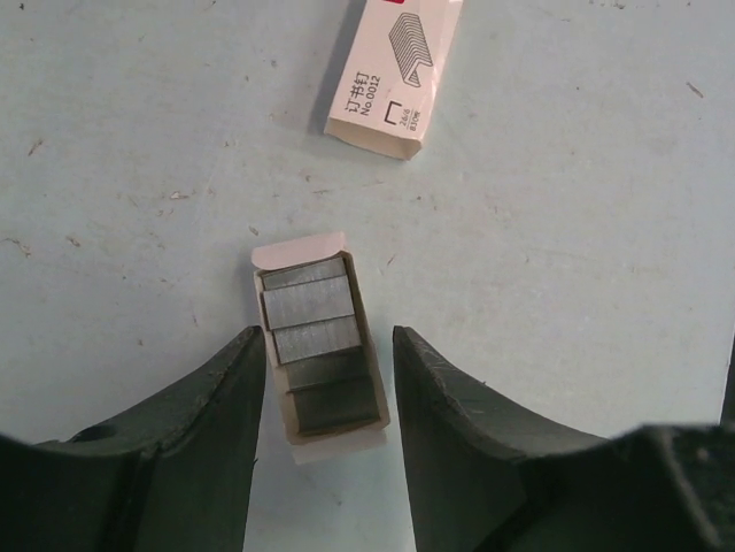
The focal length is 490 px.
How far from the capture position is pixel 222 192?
0.543 ft

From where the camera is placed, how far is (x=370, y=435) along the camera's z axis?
0.151m

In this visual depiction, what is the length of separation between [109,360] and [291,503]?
0.076 metres

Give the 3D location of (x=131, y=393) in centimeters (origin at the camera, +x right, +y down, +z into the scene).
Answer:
(-7.8, 3.9, 15.8)

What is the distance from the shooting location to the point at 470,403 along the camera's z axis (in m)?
0.088

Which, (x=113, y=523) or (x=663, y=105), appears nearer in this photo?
(x=113, y=523)

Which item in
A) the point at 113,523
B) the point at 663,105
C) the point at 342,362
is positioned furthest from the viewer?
the point at 663,105

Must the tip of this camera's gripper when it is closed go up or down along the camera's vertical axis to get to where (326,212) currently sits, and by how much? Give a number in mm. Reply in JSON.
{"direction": "up", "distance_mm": 40}

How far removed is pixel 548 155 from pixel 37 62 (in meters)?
0.183

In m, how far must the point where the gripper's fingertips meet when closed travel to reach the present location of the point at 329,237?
0.032

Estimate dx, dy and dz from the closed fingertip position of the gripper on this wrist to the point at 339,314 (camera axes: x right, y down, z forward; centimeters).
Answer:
(0.3, -0.6, 0.4)

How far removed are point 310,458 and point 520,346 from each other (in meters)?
0.076

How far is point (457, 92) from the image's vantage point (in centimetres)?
17.1

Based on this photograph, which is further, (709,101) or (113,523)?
(709,101)

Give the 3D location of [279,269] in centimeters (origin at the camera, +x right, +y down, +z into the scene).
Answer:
(-2.8, -0.2, 15.5)

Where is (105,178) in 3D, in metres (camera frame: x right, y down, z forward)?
(-0.091, -0.034, 0.165)

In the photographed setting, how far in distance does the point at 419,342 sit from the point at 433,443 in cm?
4.5

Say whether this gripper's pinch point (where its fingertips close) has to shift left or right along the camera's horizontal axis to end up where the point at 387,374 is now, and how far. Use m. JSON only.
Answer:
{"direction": "right", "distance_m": 0.018}

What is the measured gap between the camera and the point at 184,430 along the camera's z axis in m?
0.071

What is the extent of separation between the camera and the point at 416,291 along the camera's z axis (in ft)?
0.538

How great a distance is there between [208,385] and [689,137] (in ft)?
0.566

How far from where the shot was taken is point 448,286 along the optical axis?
16.4 cm

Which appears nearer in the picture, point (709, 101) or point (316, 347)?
point (316, 347)

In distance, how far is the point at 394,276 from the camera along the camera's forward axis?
164 mm

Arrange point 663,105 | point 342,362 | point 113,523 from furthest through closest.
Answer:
point 663,105 → point 342,362 → point 113,523

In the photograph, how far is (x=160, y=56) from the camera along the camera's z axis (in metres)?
0.170

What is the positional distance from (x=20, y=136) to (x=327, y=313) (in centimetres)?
12.7
